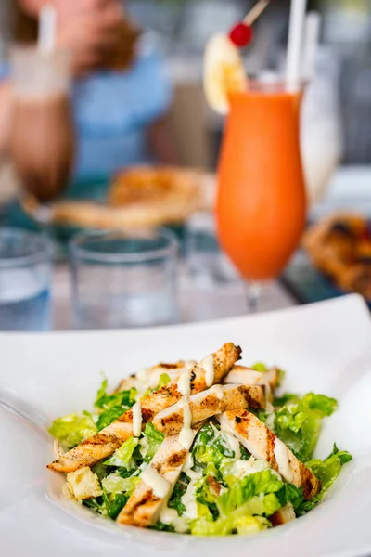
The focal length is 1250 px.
(1) Measure how far the orange cocktail located at (x=261, y=181) and the blue shirt located at (x=119, y=115) are from each other. Answer in cm.
Solution: 94.4
(2) What's the as-the-crow-flies distance from the clear glass tumbler located at (x=124, y=278) to the white drinking straw located at (x=311, y=45) in cm?
Solution: 22.5
(3) depth from camera for the blue shirt located at (x=119, y=115)
Answer in cm.
Solution: 182.7
(4) Can you tell how far the clear glass tumbler located at (x=124, y=278) is from the camera in cm?
Solution: 91.1
(5) camera to the surface at (x=294, y=209) distance pls
Answer in cm.
Solution: 91.6
